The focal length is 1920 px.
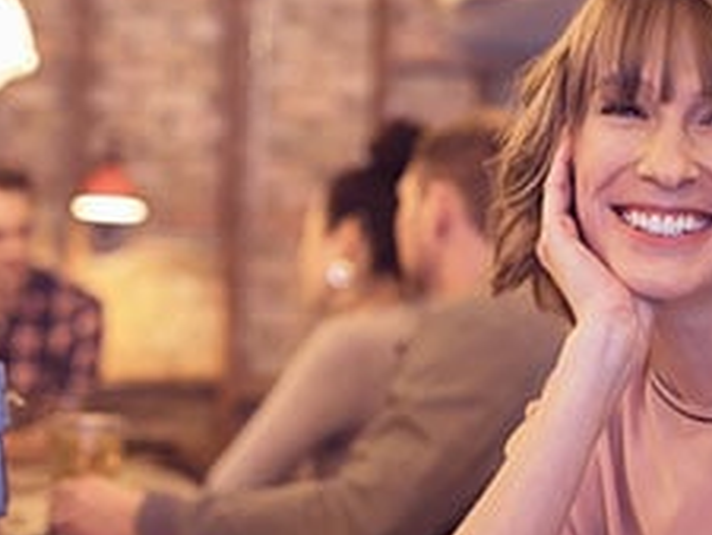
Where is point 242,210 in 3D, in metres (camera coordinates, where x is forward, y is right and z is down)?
(8.00, -0.47, -0.24)

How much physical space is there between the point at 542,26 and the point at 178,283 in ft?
5.95

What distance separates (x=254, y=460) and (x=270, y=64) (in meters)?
5.24

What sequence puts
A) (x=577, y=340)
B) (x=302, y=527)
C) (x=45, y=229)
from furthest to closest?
(x=45, y=229) > (x=302, y=527) > (x=577, y=340)

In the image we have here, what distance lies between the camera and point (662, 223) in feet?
5.38

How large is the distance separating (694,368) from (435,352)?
88cm

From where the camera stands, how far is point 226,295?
7.91m

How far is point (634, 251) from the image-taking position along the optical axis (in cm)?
164

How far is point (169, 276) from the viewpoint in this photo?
7.89 metres

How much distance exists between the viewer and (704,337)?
1.69m

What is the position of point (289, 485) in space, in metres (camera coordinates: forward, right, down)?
(2.79, -0.10, 0.32)

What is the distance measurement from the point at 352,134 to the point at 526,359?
564 centimetres

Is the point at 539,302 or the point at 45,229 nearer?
the point at 539,302

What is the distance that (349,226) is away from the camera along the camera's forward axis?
350cm

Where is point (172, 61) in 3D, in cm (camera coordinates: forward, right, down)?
(797, -76, -85)

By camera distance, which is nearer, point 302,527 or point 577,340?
point 577,340

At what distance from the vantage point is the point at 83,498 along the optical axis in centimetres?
270

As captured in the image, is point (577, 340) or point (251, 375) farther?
point (251, 375)

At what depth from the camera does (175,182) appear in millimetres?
7944

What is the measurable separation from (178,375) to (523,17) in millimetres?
2028

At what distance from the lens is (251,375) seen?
797 cm

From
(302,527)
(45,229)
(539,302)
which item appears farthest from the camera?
(45,229)

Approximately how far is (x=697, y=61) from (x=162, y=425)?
6384 mm
